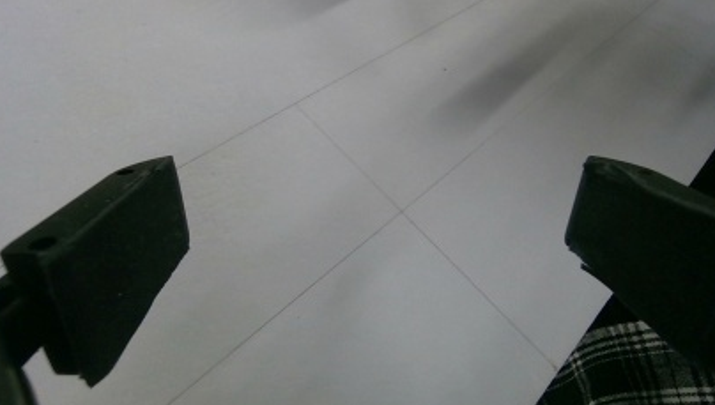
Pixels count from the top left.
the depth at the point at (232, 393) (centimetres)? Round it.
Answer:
approx. 16 cm
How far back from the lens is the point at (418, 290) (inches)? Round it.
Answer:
approx. 8 in
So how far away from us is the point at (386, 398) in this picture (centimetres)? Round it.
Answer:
approx. 17 cm
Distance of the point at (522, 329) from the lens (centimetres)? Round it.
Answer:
approx. 19 cm
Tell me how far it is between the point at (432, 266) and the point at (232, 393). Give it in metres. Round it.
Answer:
approx. 0.11 m
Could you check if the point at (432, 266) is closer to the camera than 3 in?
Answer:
no
